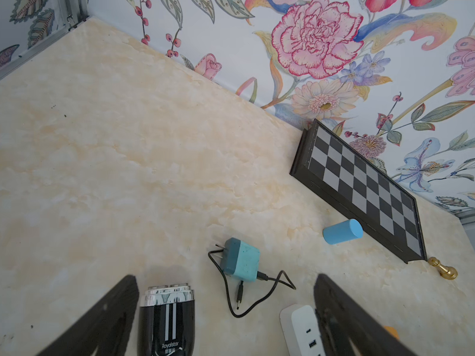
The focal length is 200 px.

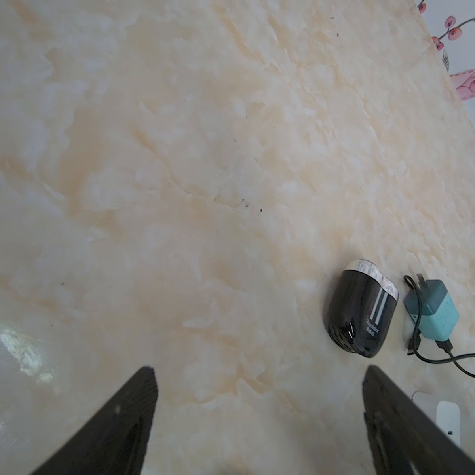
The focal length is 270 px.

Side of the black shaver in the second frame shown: right.
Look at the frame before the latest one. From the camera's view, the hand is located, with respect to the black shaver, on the right.
